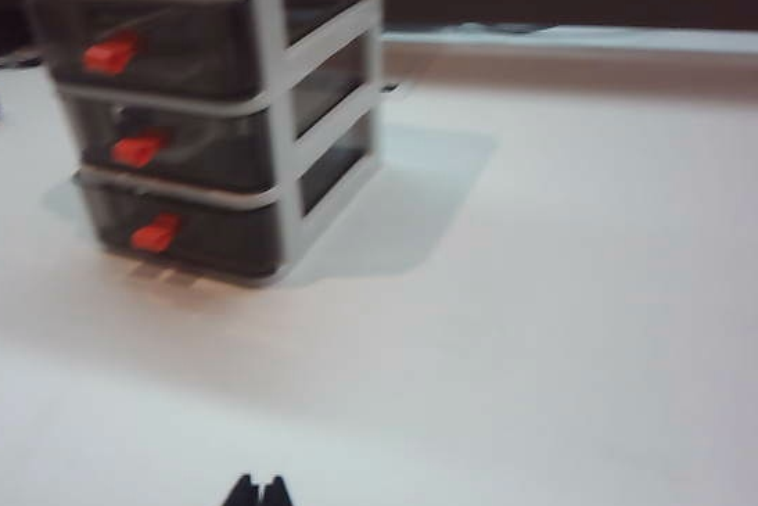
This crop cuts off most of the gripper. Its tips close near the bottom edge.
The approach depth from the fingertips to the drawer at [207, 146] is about 22.4 cm.
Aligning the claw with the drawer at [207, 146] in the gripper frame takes 5.1 cm to the left and 3.2 cm down.
